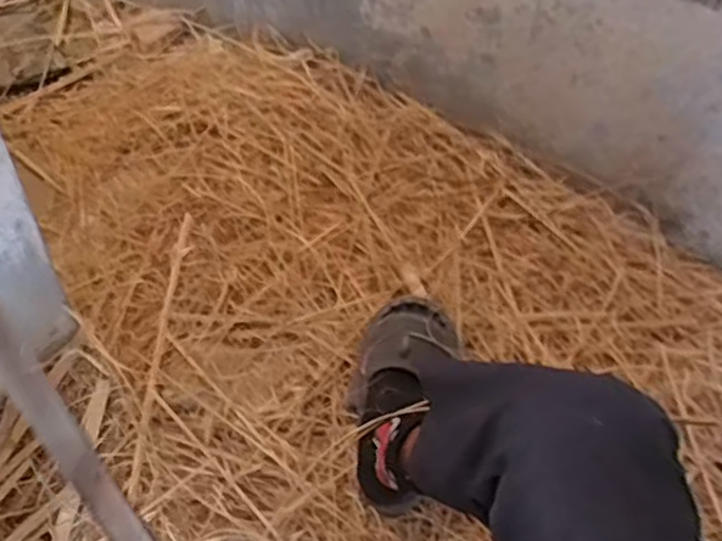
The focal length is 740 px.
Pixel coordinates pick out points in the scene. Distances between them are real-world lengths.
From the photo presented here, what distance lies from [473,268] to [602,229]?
249 millimetres

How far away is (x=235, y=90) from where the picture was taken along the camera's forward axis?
1313 mm

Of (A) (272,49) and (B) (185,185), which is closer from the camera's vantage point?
(B) (185,185)

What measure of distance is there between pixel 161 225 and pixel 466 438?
720 millimetres

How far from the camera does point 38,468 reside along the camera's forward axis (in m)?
0.92

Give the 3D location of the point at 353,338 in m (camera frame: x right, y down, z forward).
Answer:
(-0.013, 0.099, 1.059)

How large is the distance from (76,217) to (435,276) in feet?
1.99

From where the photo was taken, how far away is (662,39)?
3.549 ft

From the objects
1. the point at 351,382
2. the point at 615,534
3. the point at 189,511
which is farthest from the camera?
the point at 351,382

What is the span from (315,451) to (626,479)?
1.849 ft

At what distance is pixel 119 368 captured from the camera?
992 mm

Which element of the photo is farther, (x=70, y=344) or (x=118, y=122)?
(x=118, y=122)

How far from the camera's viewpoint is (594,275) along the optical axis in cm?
118.6

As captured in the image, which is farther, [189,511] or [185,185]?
[185,185]

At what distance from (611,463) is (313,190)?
0.82 meters

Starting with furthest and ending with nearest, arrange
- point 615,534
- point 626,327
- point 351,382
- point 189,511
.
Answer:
point 626,327
point 351,382
point 189,511
point 615,534

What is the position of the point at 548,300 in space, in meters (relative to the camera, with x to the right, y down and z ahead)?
(0.266, 0.050, 1.141)

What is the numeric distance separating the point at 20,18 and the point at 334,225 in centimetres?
81.9

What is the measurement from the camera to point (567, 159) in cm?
127.1

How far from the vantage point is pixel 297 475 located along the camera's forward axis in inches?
36.18

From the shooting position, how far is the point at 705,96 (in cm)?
110.4

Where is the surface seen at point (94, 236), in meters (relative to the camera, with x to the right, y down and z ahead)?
(-0.447, -0.058, 1.198)

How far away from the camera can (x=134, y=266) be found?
112.7cm
